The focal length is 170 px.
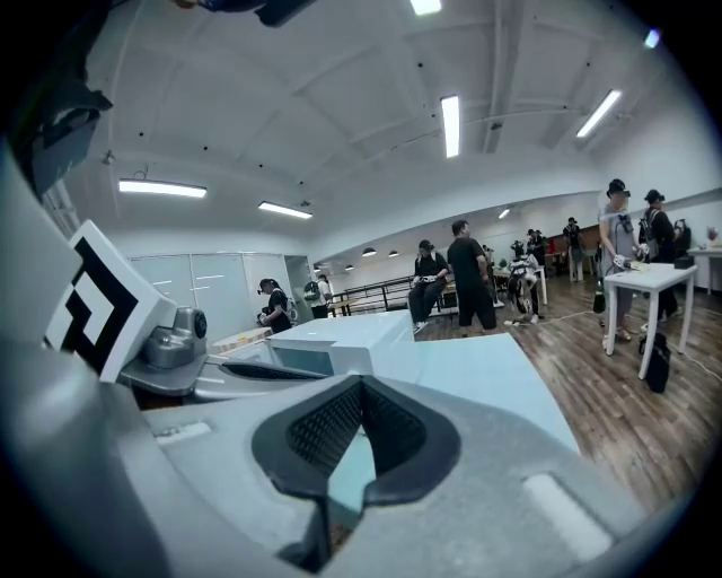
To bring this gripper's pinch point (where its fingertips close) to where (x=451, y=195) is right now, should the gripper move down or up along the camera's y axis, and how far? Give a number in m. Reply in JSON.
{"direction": "up", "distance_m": 2.070}

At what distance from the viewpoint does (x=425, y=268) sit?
271.4cm

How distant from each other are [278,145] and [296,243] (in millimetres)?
2647

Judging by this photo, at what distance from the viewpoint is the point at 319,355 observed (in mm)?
727

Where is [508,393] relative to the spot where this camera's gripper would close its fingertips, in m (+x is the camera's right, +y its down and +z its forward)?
(0.403, 0.231, 0.233)

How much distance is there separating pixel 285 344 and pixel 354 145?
137.16 inches

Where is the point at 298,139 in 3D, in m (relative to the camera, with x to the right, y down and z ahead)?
(-1.061, -2.458, 2.150)

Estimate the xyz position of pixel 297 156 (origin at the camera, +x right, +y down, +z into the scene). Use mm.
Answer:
(-1191, -2406, 2499)

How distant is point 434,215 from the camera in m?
3.368

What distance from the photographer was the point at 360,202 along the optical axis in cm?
405.1

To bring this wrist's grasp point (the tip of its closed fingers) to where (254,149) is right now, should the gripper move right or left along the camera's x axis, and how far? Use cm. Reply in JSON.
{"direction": "left", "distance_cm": 176.8}

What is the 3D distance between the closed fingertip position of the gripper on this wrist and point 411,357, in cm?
44.7

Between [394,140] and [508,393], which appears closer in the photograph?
[508,393]

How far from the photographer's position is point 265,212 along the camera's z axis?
3.715m

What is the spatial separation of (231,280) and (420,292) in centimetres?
352.5

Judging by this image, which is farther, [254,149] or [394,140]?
[394,140]

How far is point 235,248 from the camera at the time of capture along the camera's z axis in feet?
9.943

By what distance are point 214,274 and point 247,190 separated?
5.990 ft

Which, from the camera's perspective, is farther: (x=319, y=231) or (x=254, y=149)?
(x=319, y=231)

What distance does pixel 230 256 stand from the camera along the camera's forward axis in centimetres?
291.5

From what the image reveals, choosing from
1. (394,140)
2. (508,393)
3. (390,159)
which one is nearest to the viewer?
(508,393)

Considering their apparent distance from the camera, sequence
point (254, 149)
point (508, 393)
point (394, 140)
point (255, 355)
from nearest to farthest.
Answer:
point (508, 393) < point (255, 355) < point (254, 149) < point (394, 140)

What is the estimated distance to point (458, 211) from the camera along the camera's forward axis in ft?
10.327

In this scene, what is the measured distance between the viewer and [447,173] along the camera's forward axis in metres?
3.101

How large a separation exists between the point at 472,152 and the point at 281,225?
16.208 ft

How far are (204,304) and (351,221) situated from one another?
3.712 meters

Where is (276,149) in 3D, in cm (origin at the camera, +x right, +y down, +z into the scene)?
(-145.3, -235.9, 220.6)
